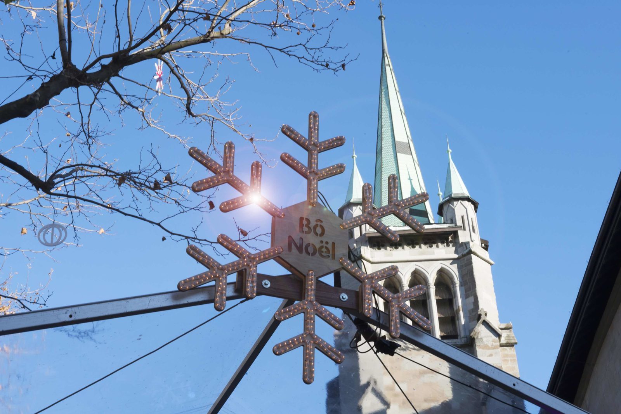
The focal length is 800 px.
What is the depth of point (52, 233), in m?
7.770
